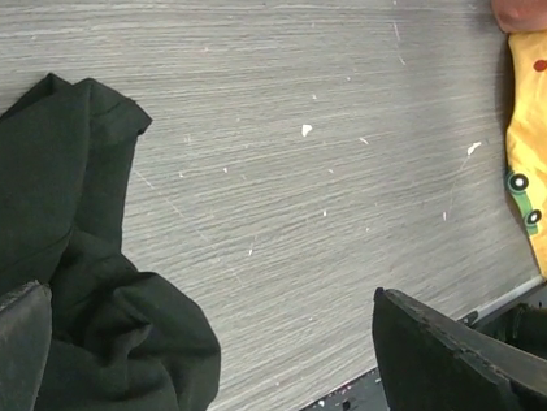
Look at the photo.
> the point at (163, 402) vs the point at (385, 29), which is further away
point at (385, 29)
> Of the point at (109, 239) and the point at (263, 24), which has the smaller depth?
point at (109, 239)
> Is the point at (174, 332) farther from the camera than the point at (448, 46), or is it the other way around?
point at (448, 46)
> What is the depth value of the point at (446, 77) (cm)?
55.0
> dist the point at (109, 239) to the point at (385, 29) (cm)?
32.0
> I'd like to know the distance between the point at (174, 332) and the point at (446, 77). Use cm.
39.9
